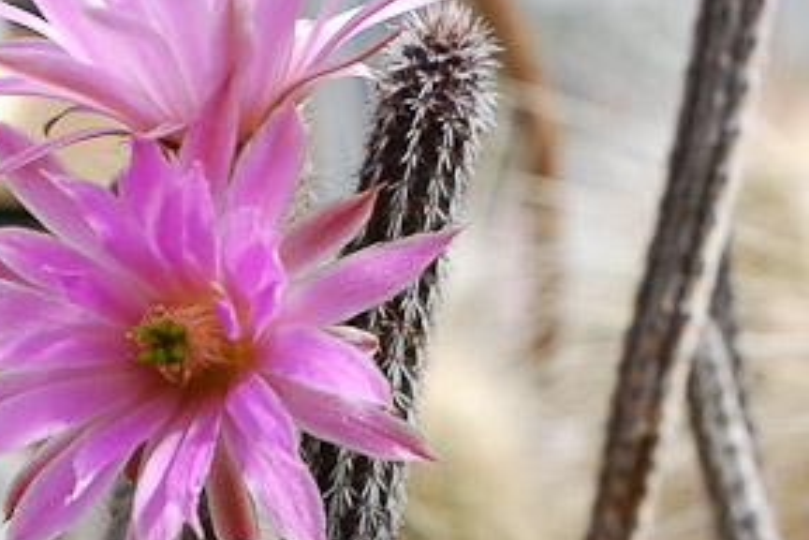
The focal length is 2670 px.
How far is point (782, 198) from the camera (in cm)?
67.7
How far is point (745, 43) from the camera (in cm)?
43.8
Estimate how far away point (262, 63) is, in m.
0.342
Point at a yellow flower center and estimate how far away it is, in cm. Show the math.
Location: (183, 344)
Opposite edges: (130, 330), (242, 355)
Span in pixels = sqrt((242 - 130)**2 + (355 - 330)**2) = 115 px
Actual span ~ 1.5 cm
Depth = focal length * actual span / span in pixels = 2670 * 1.5 / 115 = 34.8 cm
